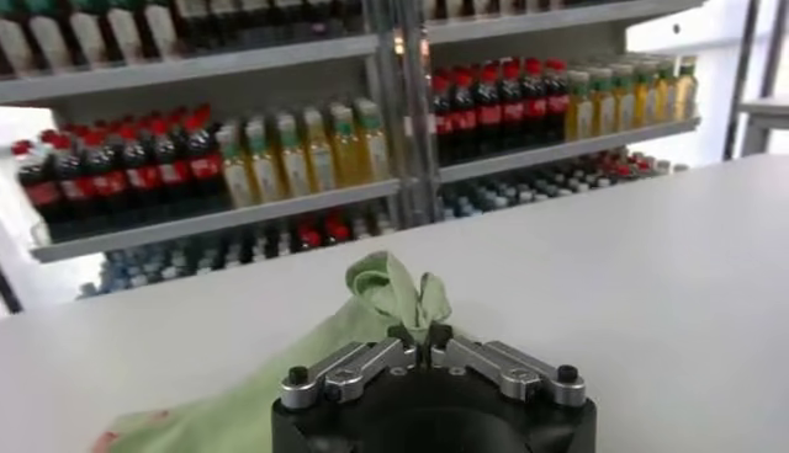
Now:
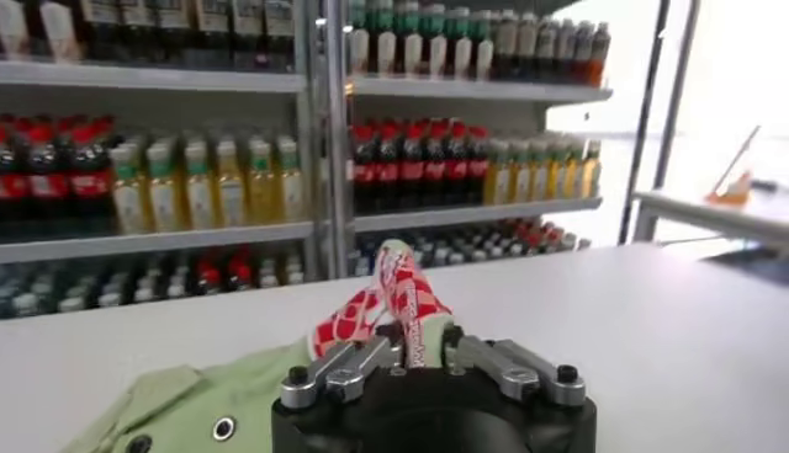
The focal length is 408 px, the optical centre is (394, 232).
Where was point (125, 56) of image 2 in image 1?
[215, 44]
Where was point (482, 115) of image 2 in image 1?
[555, 46]
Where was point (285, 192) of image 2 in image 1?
[370, 152]
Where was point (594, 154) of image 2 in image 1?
[688, 70]
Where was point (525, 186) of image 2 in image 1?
[610, 116]
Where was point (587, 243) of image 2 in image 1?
[683, 167]
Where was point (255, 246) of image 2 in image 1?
[346, 208]
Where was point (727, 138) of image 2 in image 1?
out of view
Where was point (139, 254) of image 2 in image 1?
[247, 225]
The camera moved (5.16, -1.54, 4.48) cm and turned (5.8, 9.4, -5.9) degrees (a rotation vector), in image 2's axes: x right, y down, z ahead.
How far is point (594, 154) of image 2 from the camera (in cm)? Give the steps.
Match in image 1: (688, 70)
Lens distortion: small
Corrected for the turn = (688, 70) rotated by (-5.8, -9.4, 5.9) degrees = (601, 153)
Parallax in x = 601 - 594 = 7 px, too small to triangulate
Estimated depth: about 134.2 cm
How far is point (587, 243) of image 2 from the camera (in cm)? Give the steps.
Match in image 1: (683, 167)
Lens distortion: small
Corrected for the turn = (683, 167) rotated by (-5.8, -9.4, 5.9) degrees = (593, 237)
Parallax in x = 593 - 587 = 6 px, too small to triangulate
Estimated depth: about 140.7 cm
